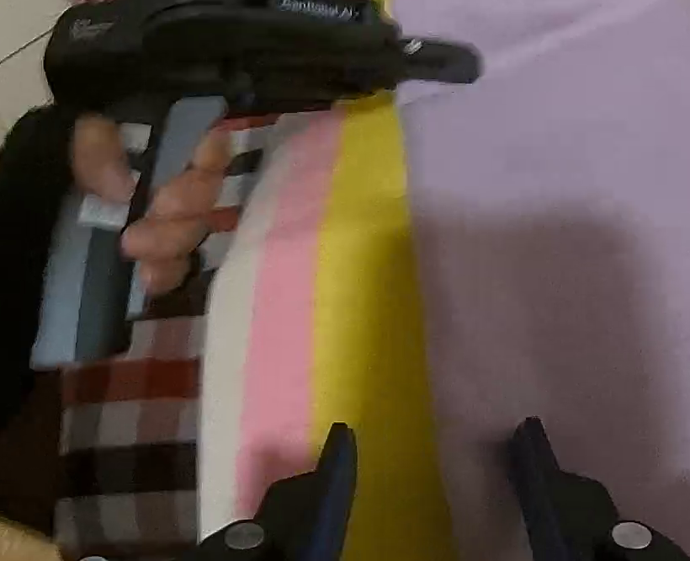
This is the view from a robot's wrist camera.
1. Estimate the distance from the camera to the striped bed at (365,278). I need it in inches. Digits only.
6.5
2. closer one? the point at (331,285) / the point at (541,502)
point at (541,502)
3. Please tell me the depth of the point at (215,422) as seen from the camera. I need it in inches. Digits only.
5.8
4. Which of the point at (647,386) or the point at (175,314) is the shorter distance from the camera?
point at (647,386)
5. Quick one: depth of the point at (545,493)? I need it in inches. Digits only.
3.4
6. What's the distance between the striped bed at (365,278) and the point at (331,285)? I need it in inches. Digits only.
0.4
